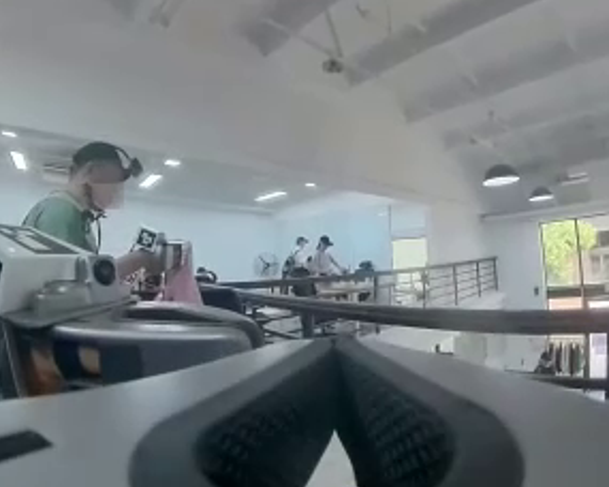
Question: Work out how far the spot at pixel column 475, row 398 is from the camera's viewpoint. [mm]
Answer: 66

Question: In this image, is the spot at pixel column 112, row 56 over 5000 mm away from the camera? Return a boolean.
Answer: False

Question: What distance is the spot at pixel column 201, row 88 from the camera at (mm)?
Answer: 2868

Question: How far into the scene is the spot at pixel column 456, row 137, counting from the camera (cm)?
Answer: 494.4

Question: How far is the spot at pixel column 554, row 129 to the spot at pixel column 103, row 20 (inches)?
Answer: 249.5

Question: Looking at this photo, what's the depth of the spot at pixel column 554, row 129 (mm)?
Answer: 4240

